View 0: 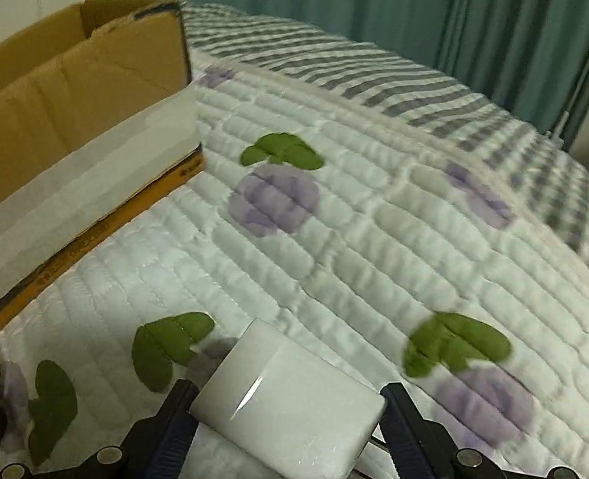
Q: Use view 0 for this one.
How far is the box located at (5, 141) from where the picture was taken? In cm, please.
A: 10.4 centimetres
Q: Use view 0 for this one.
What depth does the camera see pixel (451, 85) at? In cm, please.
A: 30.3 centimetres
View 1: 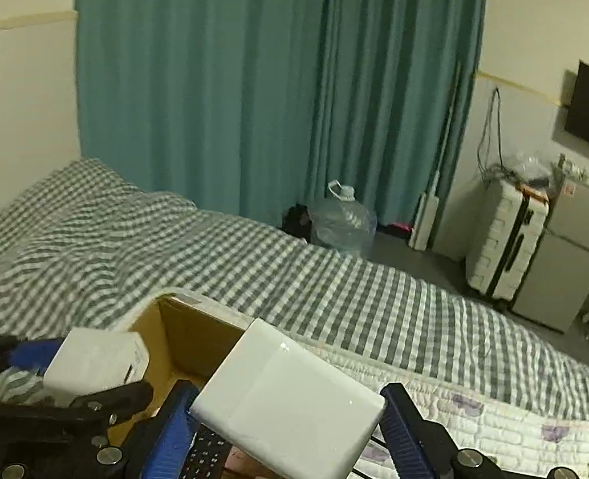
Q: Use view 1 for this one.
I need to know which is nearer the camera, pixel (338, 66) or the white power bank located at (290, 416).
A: the white power bank located at (290, 416)
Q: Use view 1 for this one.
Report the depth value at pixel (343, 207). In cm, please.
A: 160.6 centimetres
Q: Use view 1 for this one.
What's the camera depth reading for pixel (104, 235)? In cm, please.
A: 54.3 centimetres
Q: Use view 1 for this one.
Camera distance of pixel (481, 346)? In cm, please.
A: 41.0 centimetres
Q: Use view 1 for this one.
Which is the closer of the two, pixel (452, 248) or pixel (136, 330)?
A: pixel (136, 330)
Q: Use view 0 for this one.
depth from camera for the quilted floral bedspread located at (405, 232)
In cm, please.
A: 15.8 centimetres
